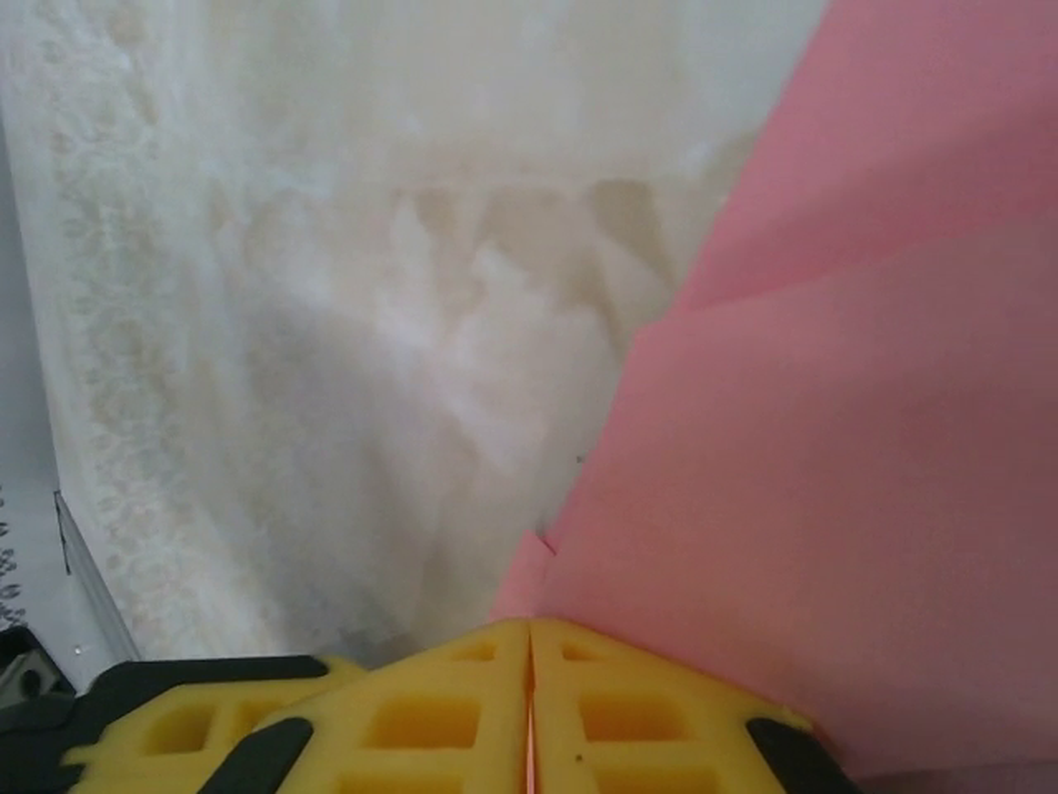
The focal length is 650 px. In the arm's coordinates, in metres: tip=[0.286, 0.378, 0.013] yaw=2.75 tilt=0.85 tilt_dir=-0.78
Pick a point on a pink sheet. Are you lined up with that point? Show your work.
Pink sheet: at (860, 416)
Where the gripper would land if lowered straight down: (544, 644)
Gap right in the image ≈ 0.043 m
Gap up in the image ≈ 0.039 m
Image right, in the arm's axes = (cos(yaw), sin(yaw)) = (cos(2.75), sin(2.75)) = (-0.924, 0.382)
Image up, in the arm's axes = (-sin(yaw), cos(yaw)) = (-0.382, -0.924)
Move = gap right × image right + gap up × image up = 0.043 × (-0.924, 0.382) + 0.039 × (-0.382, -0.924) = (-0.055, -0.020) m
Target = tip + move = (0.286, 0.378) + (-0.055, -0.020) = (0.231, 0.358) m
Length of the move = √((-0.055)² + (-0.020)²) = 0.059 m
Lined up (within 0.02 m)? 0.059 ≥ 0.02, so no
